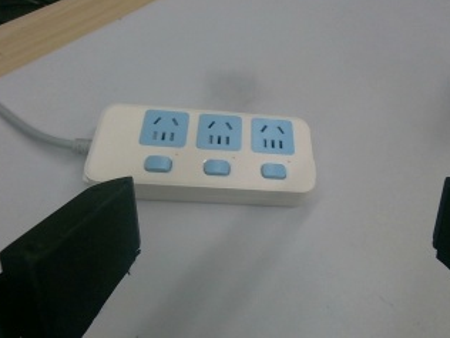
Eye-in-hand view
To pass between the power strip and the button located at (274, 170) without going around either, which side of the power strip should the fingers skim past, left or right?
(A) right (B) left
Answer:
A
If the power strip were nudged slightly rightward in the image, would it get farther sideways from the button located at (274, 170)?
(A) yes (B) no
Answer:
B
